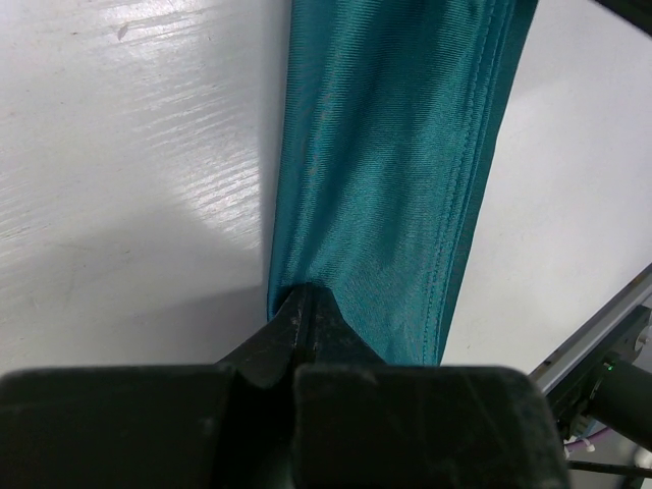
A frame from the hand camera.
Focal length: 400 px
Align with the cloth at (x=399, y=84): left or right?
Right, as far as I can tell.
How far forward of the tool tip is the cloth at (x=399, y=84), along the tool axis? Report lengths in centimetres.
Roughly 5.9 centimetres ahead of the tips.
